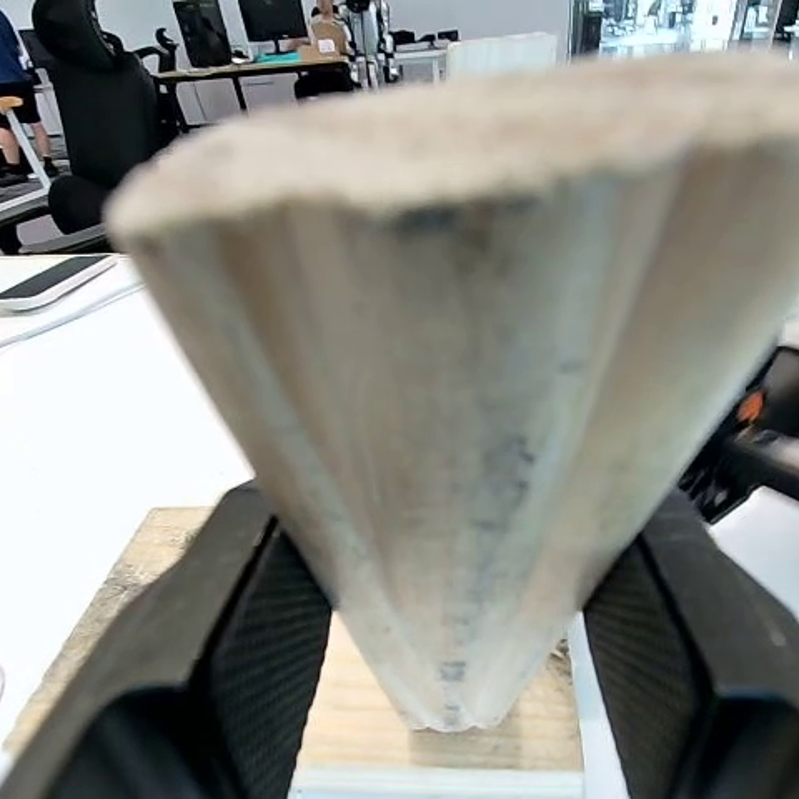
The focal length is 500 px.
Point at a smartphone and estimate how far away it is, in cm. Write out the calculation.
Location: (67, 275)
Edge pixels: (1, 310), (110, 254)
Span in the image = sqrt((110 - 1)^2 + (310 - 254)^2) = 123 px
Actual span ≈ 14.9 cm
Depth = focal length * actual span / span in the image = 500 * 14.9 / 123 = 60.6 cm
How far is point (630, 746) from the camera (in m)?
0.067
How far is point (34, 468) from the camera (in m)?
0.352
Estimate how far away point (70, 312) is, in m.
0.538
